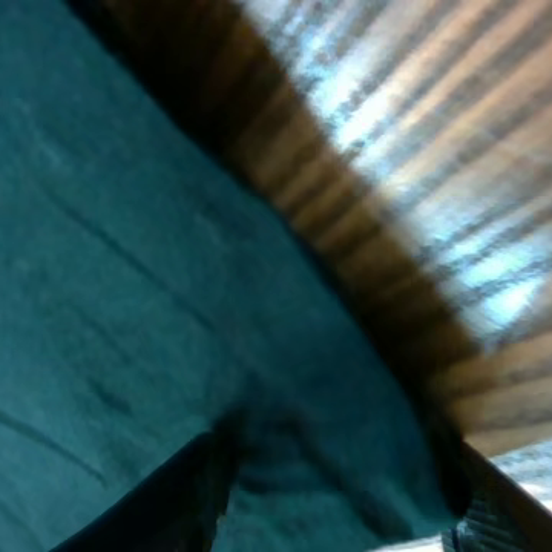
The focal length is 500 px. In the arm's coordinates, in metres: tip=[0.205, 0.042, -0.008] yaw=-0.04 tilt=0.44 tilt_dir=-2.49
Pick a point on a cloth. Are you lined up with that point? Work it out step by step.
Cloth: pixel (94, 305)
Where the gripper would land: (331, 456)
Gap right in the picture ≈ -0.050 m
Gap up in the picture ≈ 0.021 m
Picture right, in the arm's axes = (cos(yaw), sin(yaw)) = (cos(-0.04), sin(-0.04)) = (0.999, -0.040)
Picture up, in the arm's axes = (-sin(yaw), cos(yaw)) = (0.040, 0.999)
Move = gap right × picture right + gap up × picture up = -0.050 × (0.999, -0.040) + 0.021 × (0.040, 0.999) = (-0.049, 0.023) m
New position = tip + move = (0.205, 0.042) + (-0.049, 0.023) = (0.156, 0.065) m
Length of the move = √((-0.049)² + 0.023²) = 0.054 m
Lined up (within 0.02 m)? 0.054 ≥ 0.02, so no
